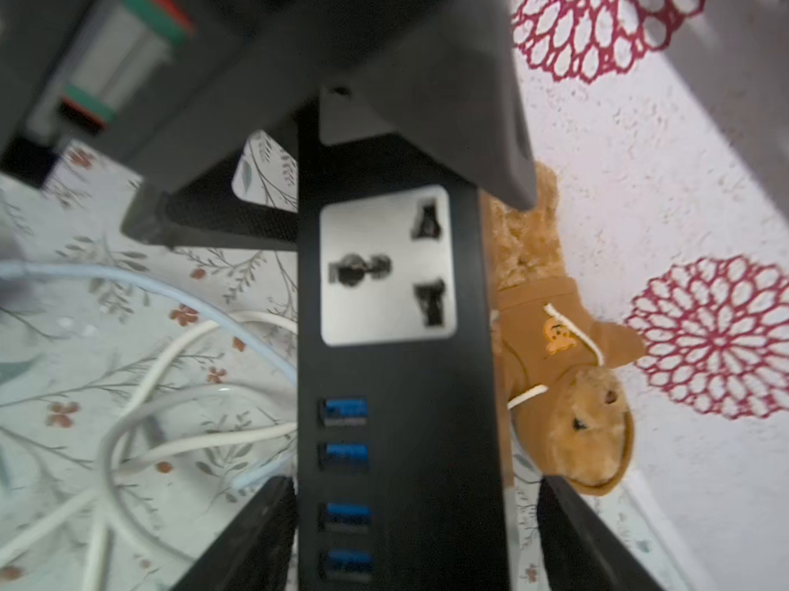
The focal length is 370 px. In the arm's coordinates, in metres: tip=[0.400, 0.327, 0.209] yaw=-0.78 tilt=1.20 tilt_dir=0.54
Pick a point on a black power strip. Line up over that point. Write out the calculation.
Black power strip: pixel (395, 365)
Going straight down, the gripper lands at: (418, 499)
Gap right in the picture ≈ -0.018 m
Gap up in the picture ≈ 0.023 m
Picture right, in the arm's axes = (cos(yaw), sin(yaw)) = (cos(-0.78), sin(-0.78)) = (0.711, -0.703)
Picture up, in the arm's axes = (-sin(yaw), cos(yaw)) = (0.703, 0.711)
Move = gap right × picture right + gap up × picture up = -0.018 × (0.711, -0.703) + 0.023 × (0.703, 0.711) = (0.003, 0.029) m
Goal = tip + move = (0.400, 0.327) + (0.003, 0.029) = (0.403, 0.356) m
Length of the move = √(0.003² + 0.029²) = 0.029 m
Lined up already (within 0.02 m)? 0.029 ≥ 0.02, so no
